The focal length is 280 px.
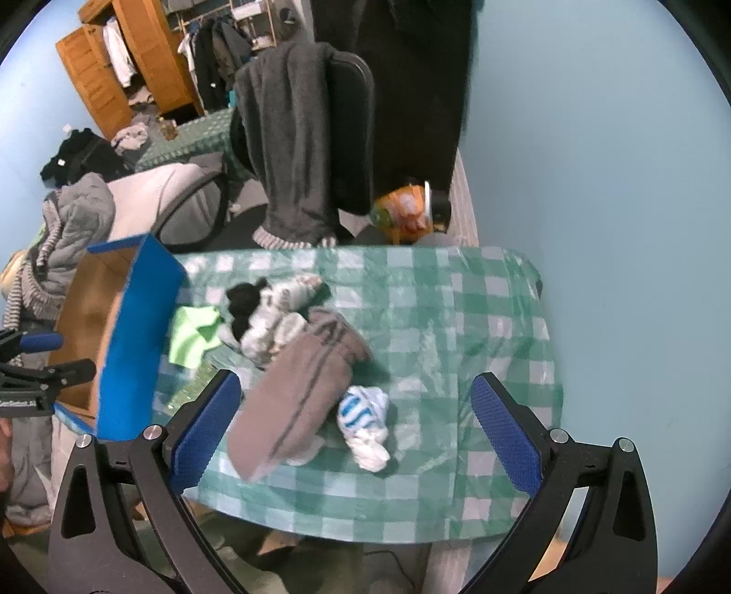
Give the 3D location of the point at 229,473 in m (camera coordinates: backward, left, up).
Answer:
(-0.282, 0.158, -0.228)

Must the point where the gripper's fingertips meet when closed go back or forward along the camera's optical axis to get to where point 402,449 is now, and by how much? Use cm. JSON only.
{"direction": "forward", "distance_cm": 15.1}

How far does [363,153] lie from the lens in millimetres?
466

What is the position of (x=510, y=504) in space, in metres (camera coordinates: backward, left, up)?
(-0.224, -0.184, -0.246)

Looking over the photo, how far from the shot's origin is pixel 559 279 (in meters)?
0.313

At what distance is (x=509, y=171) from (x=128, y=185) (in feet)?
5.730

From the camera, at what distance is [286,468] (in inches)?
11.17

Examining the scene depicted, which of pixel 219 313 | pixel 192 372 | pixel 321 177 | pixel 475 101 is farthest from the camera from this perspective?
pixel 475 101

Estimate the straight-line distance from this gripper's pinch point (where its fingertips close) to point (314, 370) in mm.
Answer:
155

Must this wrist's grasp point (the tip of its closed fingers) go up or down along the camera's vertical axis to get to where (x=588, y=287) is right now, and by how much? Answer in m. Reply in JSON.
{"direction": "up", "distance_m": 0.045}

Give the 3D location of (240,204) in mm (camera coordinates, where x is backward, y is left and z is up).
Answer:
(-1541, 679, 543)

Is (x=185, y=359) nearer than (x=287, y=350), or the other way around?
(x=287, y=350)

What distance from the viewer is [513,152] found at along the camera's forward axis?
44.2cm

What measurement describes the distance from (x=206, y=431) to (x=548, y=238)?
0.451 m

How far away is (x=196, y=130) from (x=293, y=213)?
1.471m

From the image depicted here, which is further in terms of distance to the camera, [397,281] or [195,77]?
[195,77]

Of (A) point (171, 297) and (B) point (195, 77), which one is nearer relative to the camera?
(A) point (171, 297)

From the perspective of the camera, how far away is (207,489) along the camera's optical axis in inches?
10.67

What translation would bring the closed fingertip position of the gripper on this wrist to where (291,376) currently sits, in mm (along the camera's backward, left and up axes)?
(-157, 67, -49)

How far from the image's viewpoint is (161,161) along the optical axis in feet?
4.611

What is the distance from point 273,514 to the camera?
10.02 inches

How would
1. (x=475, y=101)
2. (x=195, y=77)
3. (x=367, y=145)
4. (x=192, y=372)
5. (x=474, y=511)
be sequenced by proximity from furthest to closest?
(x=195, y=77) > (x=475, y=101) > (x=367, y=145) > (x=192, y=372) > (x=474, y=511)

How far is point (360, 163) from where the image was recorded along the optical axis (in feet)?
1.608

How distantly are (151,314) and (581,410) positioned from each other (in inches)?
23.41

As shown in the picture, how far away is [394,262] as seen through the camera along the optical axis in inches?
15.52

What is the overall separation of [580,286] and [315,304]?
13.72 inches

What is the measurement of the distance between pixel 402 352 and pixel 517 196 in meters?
0.376
